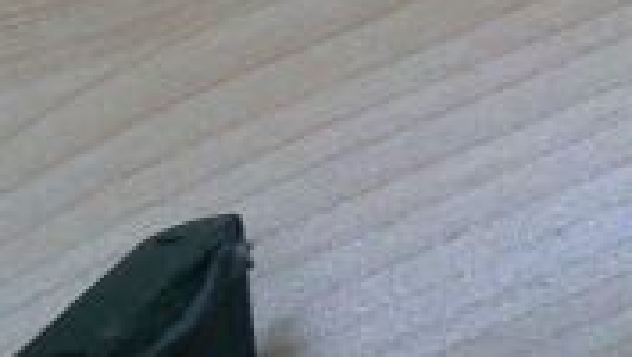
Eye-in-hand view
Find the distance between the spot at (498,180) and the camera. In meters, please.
0.120 m
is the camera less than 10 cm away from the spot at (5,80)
No
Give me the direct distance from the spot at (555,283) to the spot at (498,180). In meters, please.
0.019 m
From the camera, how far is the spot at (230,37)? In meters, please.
0.140 m
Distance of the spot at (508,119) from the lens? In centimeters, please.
12.5 cm
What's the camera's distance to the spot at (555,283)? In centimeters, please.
11.1 cm
